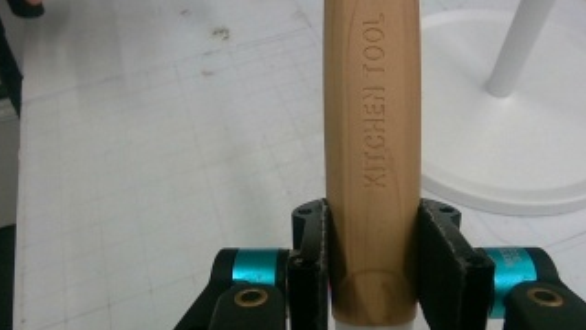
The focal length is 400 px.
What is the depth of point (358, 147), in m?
0.09
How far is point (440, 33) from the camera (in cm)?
33.4
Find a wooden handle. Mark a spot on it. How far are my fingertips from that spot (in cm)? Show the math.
Where the fingertips would meet: at (362, 240), depth ≈ 11.2 cm
Wooden handle: at (372, 24), depth ≈ 8.7 cm
Ahead = object depth - fingertip depth = 8.7 - 11.2 = -2.5 cm
Right of the fingertips ≈ 0.0 cm
Down from the fingertips ≈ -4.9 cm
Total distance = sqrt(ahead^2 + right^2 + down^2) = sqrt((-2.5)^2 + 0.0^2 + (-4.9)^2) = 5.5 cm
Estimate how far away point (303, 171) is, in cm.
27.1
